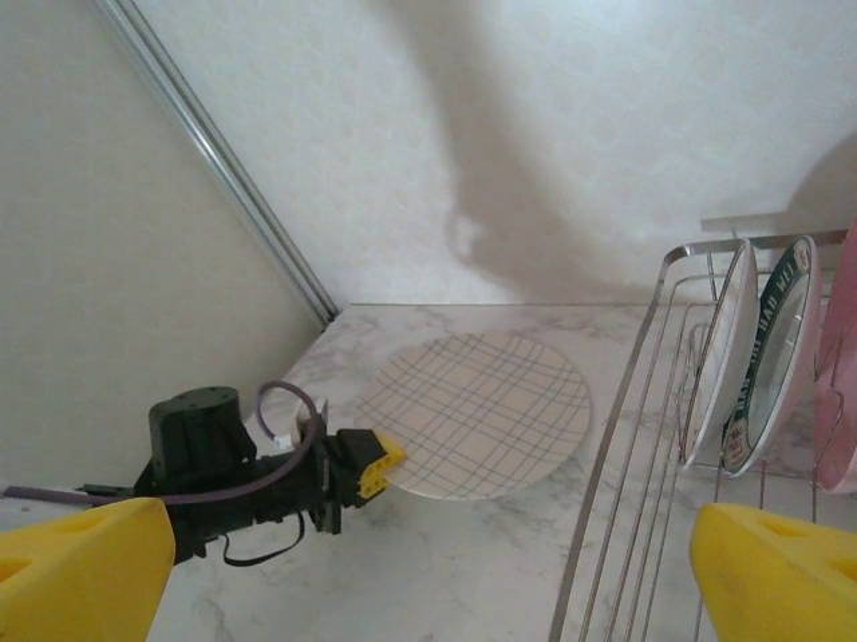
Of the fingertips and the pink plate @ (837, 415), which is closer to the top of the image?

The pink plate @ (837, 415) is nearer the top of the image than the fingertips.

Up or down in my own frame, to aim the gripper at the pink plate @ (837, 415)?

You'd move down.

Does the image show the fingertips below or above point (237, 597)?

In the image, the fingertips are above point (237, 597).

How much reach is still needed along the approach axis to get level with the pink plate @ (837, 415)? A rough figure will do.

19cm or so.

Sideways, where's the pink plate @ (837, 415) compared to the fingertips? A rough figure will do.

24cm to the right, more or less.

